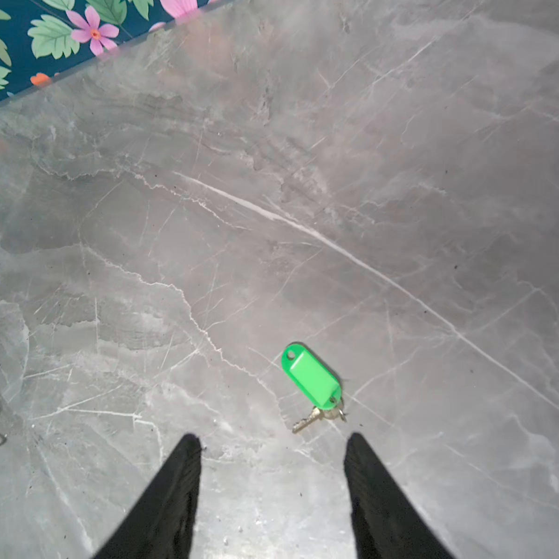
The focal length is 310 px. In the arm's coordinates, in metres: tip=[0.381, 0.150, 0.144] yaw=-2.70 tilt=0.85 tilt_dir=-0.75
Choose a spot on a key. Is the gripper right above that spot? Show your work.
Key: pixel (311, 381)
Going straight down, the gripper lands at: (341, 408)
Error right in the picture: about -0.018 m
Error up in the picture: about 0.015 m
Picture right, in the arm's axes = (cos(yaw), sin(yaw)) = (cos(-2.70), sin(-2.70)) = (-0.904, -0.427)
Picture up, in the arm's axes = (-sin(yaw), cos(yaw)) = (0.427, -0.904)
Move = error right * picture right + error up * picture up = -0.018 * (-0.904, -0.427) + 0.015 * (0.427, -0.904) = (0.023, -0.006) m
Goal = tip + move = (0.381, 0.150) + (0.023, -0.006) = (0.404, 0.144) m
Length of the move = sqrt(0.023^2 + (-0.006)^2) = 0.024 m
Lined up (within 0.02 m)? 0.024 >= 0.02, so no
